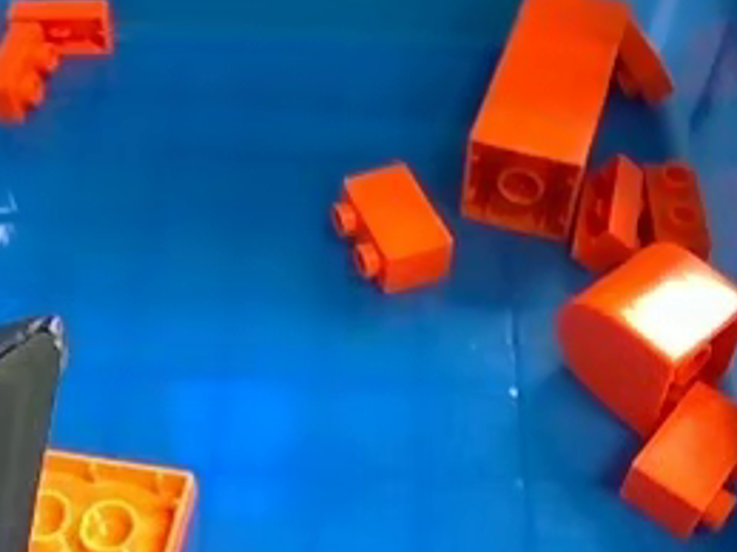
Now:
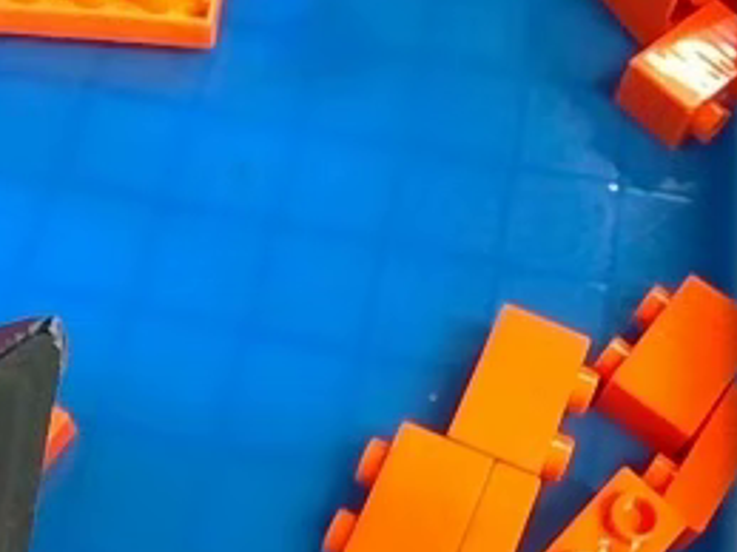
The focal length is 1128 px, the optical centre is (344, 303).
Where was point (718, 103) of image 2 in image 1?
[725, 489]
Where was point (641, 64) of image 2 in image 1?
[644, 460]
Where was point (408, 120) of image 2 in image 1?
[420, 551]
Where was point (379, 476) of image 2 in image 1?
out of view
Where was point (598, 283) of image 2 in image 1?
out of view
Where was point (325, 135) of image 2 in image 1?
out of view
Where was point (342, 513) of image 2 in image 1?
out of view
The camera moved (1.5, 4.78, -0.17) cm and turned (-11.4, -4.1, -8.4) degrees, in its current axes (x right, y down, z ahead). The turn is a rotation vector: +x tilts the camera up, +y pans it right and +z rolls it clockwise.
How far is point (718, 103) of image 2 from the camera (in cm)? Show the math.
In image 1: (725, 489)
Lens distortion: small
With the camera's turn undone = (725, 489) rotated by (11.4, 4.1, 8.4) degrees = (794, 325)
Parallax in y = 325 − 103 = 222 px
Pixels from centre = 325 − 303 = 22 px
Depth = (focal length × move down − pixels from centre × move ahead) ÷ parallax = (1128 × 4.78 − 22 × (-0.17)) ÷ 222 = (5391.84 − (-3.74)) ÷ 222 = 5395.58 ÷ 222 = 24.3 cm
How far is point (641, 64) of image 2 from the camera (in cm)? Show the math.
In image 1: (644, 460)
Lens distortion: small
With the camera's turn undone = (644, 460) rotated by (11.4, 4.1, 8.4) degrees = (718, 285)
Parallax in y = 285 − 64 = 221 px
Pixels from centre = 285 − 303 = -18 px
Depth = (focal length × move down − pixels from centre × move ahead) ÷ parallax = (1128 × 4.78 − (-18) × (-0.17)) ÷ 221 = (5391.84 − 3.06) ÷ 221 = 5388.78 ÷ 221 = 24.4 cm
